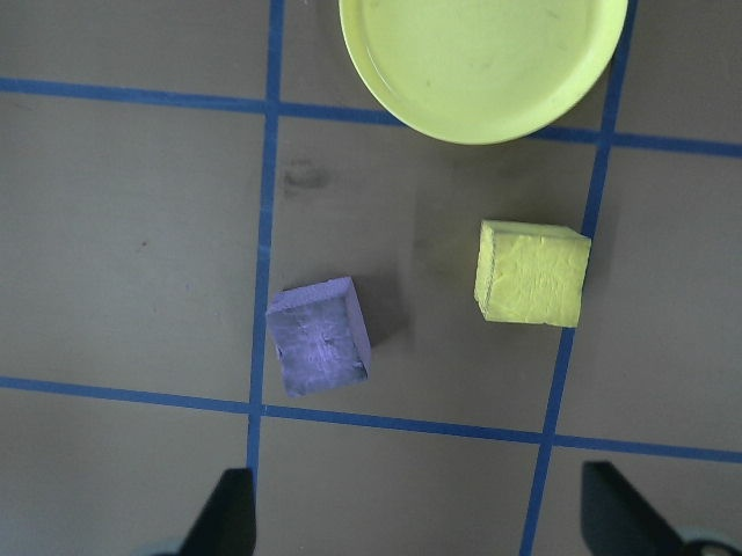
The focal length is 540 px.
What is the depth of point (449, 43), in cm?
36.7
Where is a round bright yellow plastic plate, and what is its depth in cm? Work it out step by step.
Pixel: (472, 72)
Endpoints: (358, 71), (601, 71)
Size in the image = 601 - 358 = 243 px
Real size: about 15.9 cm
Depth = focal length * real size / size in the image = 540 * 15.9 / 243 = 35.3 cm
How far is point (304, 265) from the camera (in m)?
0.410
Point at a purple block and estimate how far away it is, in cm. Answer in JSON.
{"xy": [315, 321], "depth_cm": 35.8}
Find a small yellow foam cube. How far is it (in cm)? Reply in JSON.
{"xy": [531, 265], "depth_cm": 34.1}
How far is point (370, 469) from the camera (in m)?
0.449
